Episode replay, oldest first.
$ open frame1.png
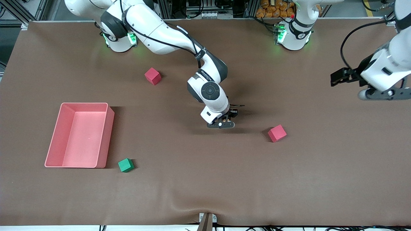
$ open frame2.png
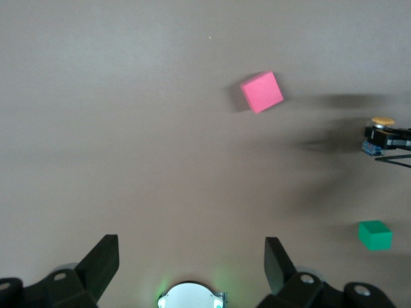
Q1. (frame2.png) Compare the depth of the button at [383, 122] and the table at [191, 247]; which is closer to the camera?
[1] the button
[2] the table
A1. [1]

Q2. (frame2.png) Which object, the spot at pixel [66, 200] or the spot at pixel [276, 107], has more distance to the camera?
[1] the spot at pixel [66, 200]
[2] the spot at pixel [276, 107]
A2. [1]

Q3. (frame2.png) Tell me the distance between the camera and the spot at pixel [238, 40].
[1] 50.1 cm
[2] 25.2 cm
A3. [1]

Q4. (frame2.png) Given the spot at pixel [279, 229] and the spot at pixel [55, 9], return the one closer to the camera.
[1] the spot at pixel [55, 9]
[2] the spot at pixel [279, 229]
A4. [1]

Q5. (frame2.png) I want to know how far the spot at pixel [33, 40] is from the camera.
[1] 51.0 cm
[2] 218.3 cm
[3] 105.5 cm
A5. [1]

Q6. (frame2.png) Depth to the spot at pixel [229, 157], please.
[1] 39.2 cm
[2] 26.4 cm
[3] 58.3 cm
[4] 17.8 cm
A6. [3]

